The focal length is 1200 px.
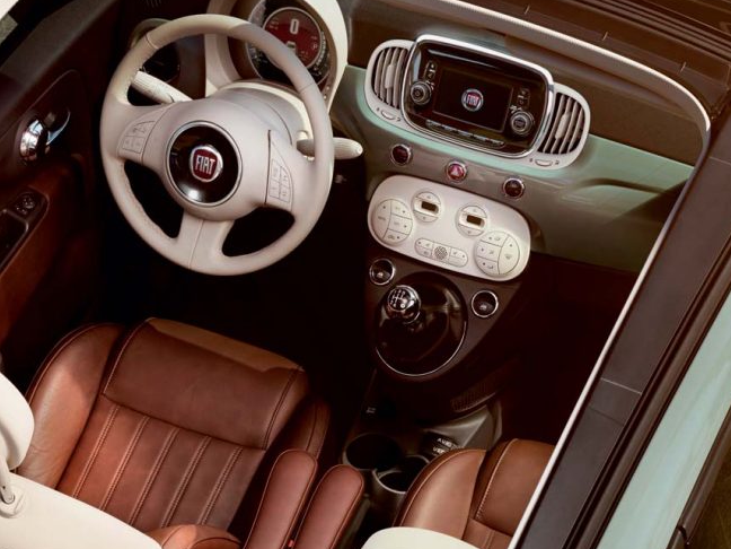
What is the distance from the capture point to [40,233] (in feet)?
8.85

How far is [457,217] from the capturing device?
2767mm

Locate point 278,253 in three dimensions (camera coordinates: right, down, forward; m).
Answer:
(-0.19, -0.04, 2.60)

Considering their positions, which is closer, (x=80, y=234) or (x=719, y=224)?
(x=719, y=224)

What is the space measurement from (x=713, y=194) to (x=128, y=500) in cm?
145

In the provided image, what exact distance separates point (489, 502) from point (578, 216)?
694 millimetres

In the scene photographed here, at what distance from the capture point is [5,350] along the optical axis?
8.71 feet

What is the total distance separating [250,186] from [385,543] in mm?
1175

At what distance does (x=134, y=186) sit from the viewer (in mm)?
2945

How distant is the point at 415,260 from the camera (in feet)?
9.31

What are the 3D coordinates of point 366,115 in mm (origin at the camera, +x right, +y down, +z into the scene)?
(2, -362, 2751)

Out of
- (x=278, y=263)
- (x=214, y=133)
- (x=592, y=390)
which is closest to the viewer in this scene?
(x=592, y=390)

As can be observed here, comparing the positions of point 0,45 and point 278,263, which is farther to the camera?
point 278,263

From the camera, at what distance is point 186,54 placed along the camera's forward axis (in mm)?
2790

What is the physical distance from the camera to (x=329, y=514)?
7.81ft

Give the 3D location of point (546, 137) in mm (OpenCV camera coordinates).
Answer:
(393, -297, 2591)

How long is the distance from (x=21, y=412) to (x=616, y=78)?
1236mm

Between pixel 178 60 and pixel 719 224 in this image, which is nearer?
pixel 719 224

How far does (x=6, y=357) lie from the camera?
2.66 metres

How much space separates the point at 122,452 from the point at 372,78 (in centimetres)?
99

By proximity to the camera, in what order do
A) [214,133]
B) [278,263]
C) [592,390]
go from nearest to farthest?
[592,390], [214,133], [278,263]

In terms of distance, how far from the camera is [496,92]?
257cm

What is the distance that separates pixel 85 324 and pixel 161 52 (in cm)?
65
